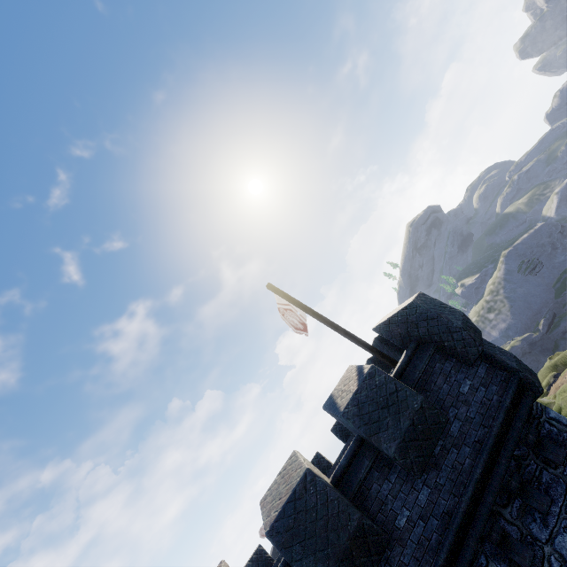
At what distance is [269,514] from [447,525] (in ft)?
10.9

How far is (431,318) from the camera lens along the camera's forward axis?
6797 millimetres

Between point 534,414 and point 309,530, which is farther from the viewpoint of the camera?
point 534,414

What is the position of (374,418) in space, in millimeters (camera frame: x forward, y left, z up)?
(5848, -1873, -2787)

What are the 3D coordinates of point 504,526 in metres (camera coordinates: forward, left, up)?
(5.46, -4.26, -4.69)

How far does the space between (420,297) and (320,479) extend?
4.94 metres

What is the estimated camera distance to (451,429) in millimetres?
5984

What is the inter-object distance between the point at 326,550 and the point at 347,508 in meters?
0.72

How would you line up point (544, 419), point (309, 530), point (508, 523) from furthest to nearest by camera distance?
1. point (544, 419)
2. point (508, 523)
3. point (309, 530)

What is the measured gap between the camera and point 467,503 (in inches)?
209

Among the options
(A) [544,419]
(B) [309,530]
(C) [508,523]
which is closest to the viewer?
(B) [309,530]

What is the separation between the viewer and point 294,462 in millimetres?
6281

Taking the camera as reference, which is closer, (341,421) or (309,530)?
(309,530)

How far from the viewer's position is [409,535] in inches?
207

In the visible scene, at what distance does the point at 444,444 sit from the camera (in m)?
5.87

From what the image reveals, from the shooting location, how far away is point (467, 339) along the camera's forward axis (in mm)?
6461

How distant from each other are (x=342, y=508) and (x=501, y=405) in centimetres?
397

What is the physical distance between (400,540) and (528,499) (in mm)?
2687

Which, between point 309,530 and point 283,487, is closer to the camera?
point 309,530

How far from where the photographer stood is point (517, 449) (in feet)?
19.8

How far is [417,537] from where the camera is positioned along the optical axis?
5.23m

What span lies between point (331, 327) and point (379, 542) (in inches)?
194

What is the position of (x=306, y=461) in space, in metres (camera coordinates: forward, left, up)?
(6.18, -0.49, -3.87)
